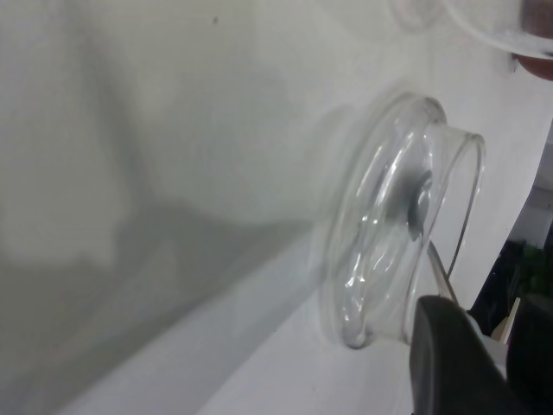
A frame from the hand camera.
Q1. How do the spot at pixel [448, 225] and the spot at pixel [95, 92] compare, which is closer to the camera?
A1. The spot at pixel [95, 92].

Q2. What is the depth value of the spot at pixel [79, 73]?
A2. ~2.6 in.

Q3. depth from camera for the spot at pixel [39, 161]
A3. ~2.6 in.

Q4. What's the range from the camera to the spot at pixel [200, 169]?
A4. ~3.7 in.

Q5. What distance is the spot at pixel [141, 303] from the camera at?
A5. ~3.5 in.

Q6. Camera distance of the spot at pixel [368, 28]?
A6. ~5.4 in.

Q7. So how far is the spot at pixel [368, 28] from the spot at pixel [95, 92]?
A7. ~3.4 in.

